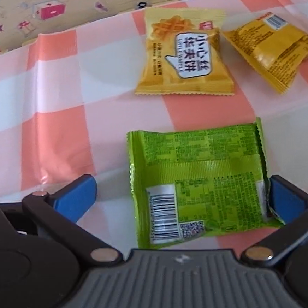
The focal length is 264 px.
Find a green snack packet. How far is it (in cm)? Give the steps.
Position in the image: (199, 182)
Opposite edges: (195, 130), (209, 235)
Size in the image = √((209 - 195)² + (235 - 130)²) = 106 px
Physical size ≈ 6.2 cm
Distance = focal length · physical size / size in the image = 264 · 6.2 / 106 = 15.4 cm
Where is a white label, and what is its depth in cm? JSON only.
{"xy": [185, 58], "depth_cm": 18.5}
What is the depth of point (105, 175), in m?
0.152
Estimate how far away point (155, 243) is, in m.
0.129
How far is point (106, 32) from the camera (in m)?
0.220
